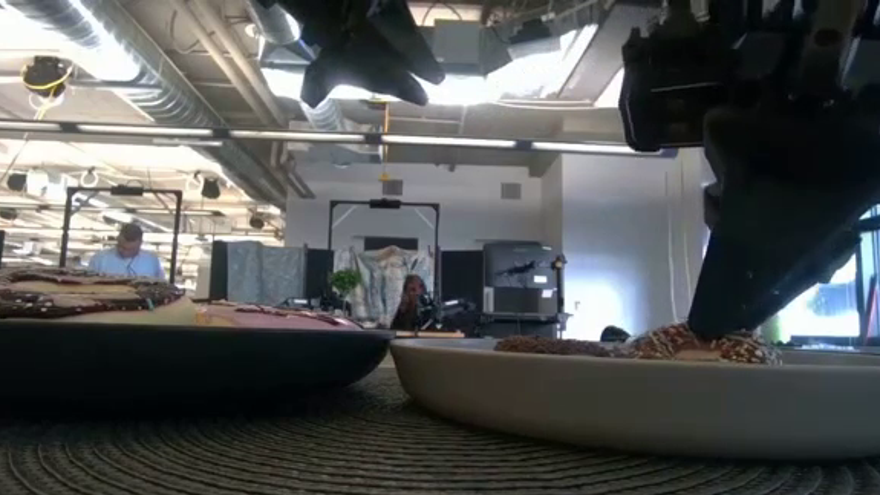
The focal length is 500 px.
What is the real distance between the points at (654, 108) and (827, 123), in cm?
8.1
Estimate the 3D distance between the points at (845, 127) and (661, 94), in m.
0.079
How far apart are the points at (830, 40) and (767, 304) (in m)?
0.100
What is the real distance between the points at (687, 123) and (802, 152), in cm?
7.6
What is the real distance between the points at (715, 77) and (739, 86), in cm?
1.2
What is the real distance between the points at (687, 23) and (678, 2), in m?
0.013
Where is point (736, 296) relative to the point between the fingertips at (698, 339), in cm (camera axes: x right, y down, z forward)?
0.4, -1.7, -1.8
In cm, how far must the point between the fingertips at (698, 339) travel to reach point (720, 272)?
3.0
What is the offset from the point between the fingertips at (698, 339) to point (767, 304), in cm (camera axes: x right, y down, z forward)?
3.1, -1.3, 0.5
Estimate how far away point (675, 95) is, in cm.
22.1
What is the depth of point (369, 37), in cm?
35.3
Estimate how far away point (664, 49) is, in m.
0.207
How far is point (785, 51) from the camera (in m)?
0.202
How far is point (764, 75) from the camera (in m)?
0.192
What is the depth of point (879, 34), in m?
0.145
